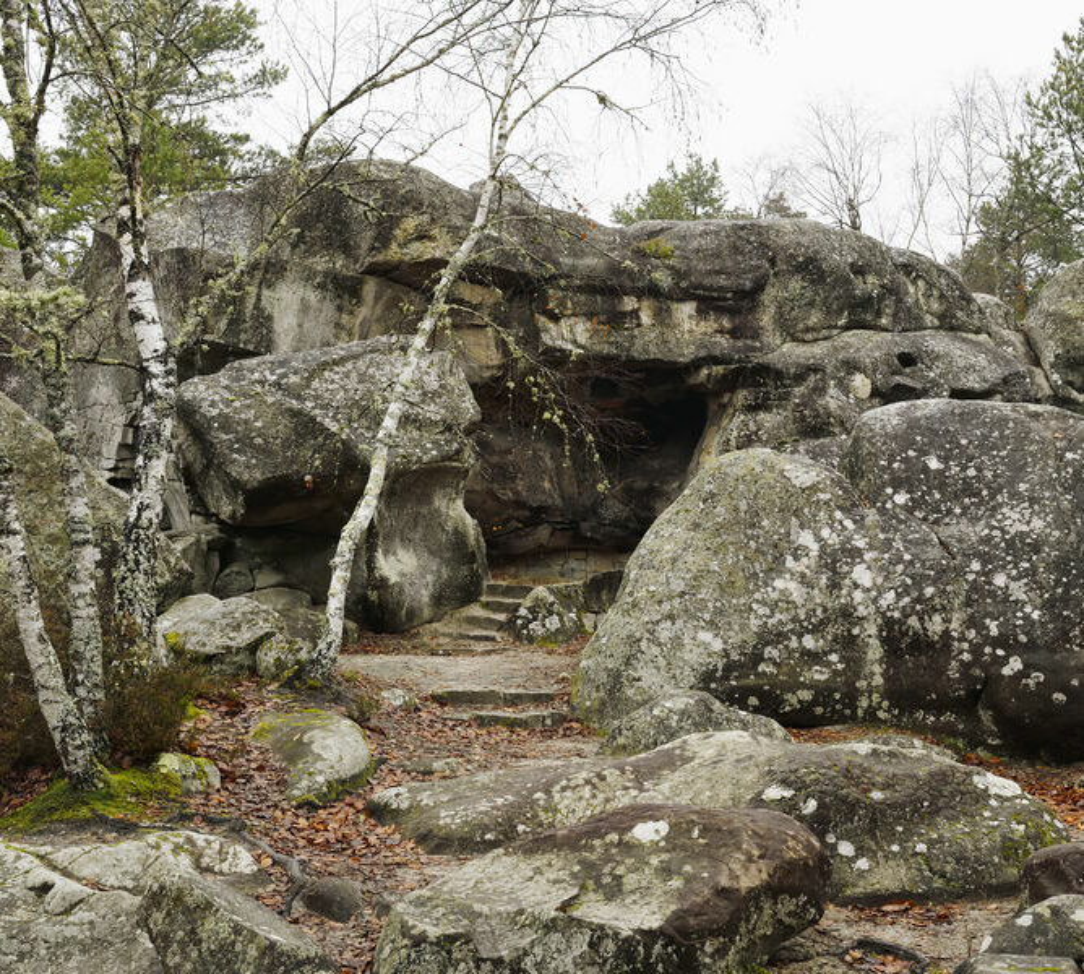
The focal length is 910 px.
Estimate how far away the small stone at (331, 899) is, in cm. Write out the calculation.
Opposite edges: (299, 899), (363, 899)
Physical size ≈ 34.6 cm
Size in pixels = 363 - 299 = 64 px
Distance from the camera = focal length · physical size / size in pixels = 910 · 34.6 / 64 = 492.0 cm
